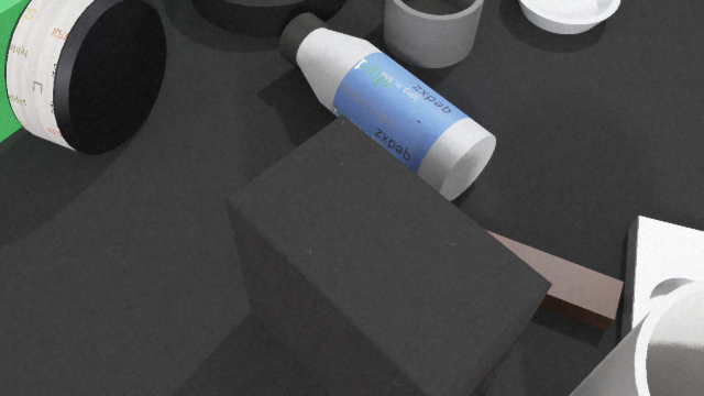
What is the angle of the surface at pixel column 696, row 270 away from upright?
90 deg
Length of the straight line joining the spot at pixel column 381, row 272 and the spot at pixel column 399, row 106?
132 mm
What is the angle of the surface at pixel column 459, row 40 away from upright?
1 deg
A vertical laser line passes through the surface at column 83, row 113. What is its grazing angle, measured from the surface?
0 deg
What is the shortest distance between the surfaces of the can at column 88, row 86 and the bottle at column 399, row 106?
61 mm
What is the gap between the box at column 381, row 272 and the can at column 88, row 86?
109 mm
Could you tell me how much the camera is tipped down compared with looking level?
56 deg
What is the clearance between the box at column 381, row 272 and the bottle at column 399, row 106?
44 mm
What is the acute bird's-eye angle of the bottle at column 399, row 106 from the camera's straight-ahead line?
46 deg
